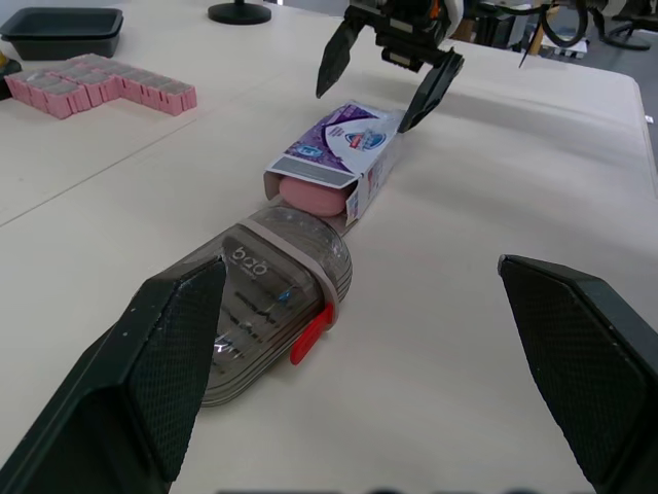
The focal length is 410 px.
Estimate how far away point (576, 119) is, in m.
0.46
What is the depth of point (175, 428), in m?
0.07
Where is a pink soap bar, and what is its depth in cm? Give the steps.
Location: (323, 201)
Endpoints: (280, 190), (345, 207)
Span in pixels = sqrt((345 - 280)^2 + (207 - 190)^2) = 67 px
True span ≈ 4.6 cm
Distance = focal length * true span / span in pixels = 410 * 4.6 / 67 = 28.1 cm
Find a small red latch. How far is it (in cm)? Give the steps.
Location: (319, 324)
Endpoints: (291, 361), (332, 307)
Span in pixels = sqrt((332 - 291)^2 + (361 - 307)^2) = 68 px
True span ≈ 3.3 cm
Distance = focal length * true span / span in pixels = 410 * 3.3 / 68 = 19.9 cm
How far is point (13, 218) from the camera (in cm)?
27.7
